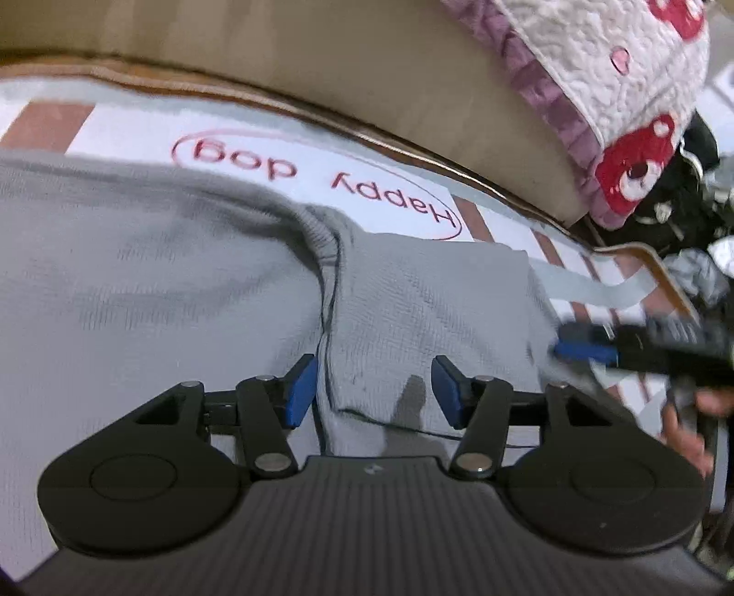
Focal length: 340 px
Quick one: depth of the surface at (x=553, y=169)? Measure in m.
Roughly 0.474 m.
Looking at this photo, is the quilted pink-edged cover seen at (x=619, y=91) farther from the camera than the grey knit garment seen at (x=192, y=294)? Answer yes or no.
Yes.
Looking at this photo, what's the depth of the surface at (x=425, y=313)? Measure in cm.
Roughly 20.1 cm.
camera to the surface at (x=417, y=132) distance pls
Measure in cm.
Roughly 38.9 cm.
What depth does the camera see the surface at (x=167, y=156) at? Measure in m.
Roughly 0.188 m.
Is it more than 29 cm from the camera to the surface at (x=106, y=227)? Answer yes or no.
No.
